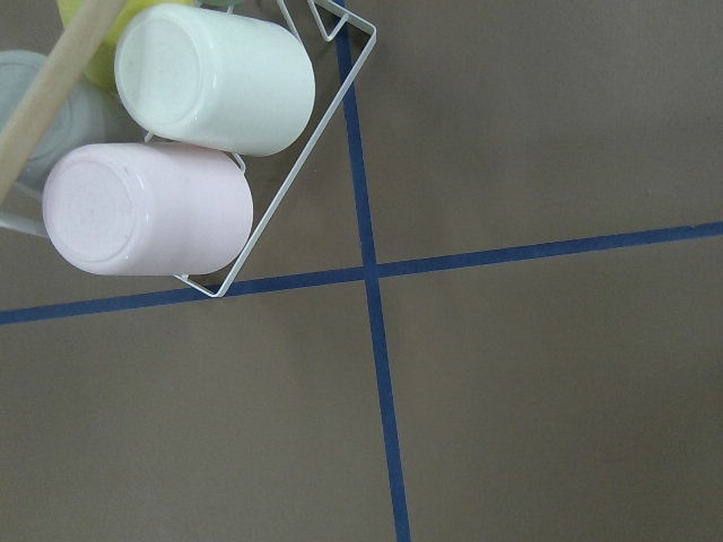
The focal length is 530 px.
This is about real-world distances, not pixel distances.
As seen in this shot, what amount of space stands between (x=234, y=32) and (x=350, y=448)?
28.0 centimetres

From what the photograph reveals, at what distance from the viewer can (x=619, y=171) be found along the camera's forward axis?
384 millimetres

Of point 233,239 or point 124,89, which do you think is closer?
point 124,89

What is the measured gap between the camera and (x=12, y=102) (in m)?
0.23

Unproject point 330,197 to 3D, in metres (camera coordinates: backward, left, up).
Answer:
(-0.390, 0.023, 0.057)

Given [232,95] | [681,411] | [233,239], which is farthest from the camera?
[681,411]

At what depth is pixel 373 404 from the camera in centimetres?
38.2

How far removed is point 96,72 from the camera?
0.28m

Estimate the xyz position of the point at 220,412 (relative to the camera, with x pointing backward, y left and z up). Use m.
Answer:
(-0.385, 0.103, -0.101)

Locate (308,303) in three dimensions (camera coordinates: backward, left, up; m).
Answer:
(-0.387, 0.039, -0.021)

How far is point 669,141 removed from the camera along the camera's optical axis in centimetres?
38.4

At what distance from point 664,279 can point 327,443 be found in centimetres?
27.2

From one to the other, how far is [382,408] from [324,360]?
0.177 ft

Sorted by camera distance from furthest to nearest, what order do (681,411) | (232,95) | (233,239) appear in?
1. (681,411)
2. (233,239)
3. (232,95)

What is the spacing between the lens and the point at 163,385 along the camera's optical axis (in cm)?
38.7

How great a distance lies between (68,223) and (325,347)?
0.20m

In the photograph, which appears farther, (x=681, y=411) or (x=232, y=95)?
(x=681, y=411)

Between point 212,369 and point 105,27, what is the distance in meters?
0.24

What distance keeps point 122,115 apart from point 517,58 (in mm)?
278

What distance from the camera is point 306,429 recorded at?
0.38 meters

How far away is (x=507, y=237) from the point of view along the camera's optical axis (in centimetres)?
38.4

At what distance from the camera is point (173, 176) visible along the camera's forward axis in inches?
9.58

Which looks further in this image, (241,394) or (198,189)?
(241,394)
